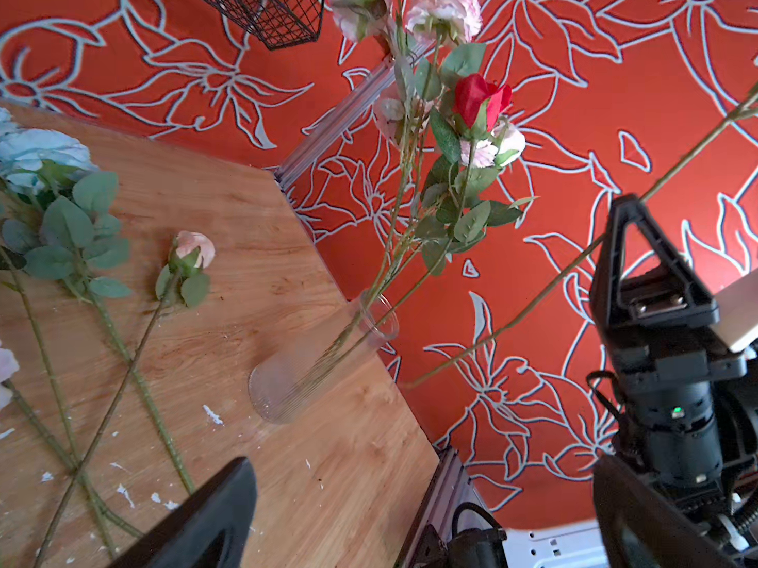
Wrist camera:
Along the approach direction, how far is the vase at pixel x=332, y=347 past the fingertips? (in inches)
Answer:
11.0in
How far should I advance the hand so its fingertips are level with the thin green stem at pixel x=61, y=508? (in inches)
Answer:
4.0in
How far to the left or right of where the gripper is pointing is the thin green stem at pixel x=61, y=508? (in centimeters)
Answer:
left by 27.2cm
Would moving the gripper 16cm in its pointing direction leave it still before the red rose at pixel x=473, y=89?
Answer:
yes
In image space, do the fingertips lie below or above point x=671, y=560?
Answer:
above
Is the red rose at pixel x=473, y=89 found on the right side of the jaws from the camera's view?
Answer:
yes
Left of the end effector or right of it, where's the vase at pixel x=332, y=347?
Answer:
left
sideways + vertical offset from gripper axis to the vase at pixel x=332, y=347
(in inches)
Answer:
left by 4.1in, then down by 6.8in
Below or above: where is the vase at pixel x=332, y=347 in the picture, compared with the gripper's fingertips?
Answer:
above
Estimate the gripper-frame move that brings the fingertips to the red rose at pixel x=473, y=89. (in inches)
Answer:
right by 2.2in, then up by 3.4in, then forward by 12.7in
